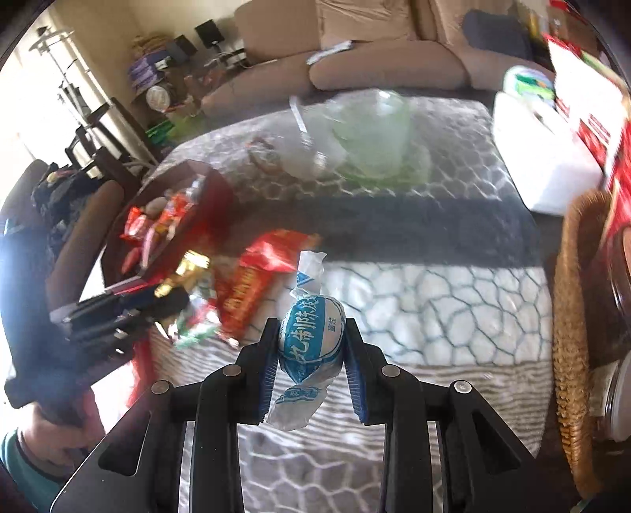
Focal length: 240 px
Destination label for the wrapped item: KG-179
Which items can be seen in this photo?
Wrapped sweets, a table, a sofa, a wicker basket, a tissue box and grippers.
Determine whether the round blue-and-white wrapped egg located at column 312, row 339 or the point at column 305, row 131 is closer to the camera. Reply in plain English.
Looks like the round blue-and-white wrapped egg located at column 312, row 339.
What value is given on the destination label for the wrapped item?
KG-179
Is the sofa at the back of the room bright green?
No, it is brown.
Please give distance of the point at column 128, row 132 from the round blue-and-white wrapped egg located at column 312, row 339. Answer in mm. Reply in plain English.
It comes to 1822mm.
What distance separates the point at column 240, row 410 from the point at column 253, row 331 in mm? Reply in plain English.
approx 180mm
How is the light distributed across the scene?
Strong light enters from the left and leaves that edge overexposed, while the lower right is darker.
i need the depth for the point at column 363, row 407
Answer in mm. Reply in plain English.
About 67mm.
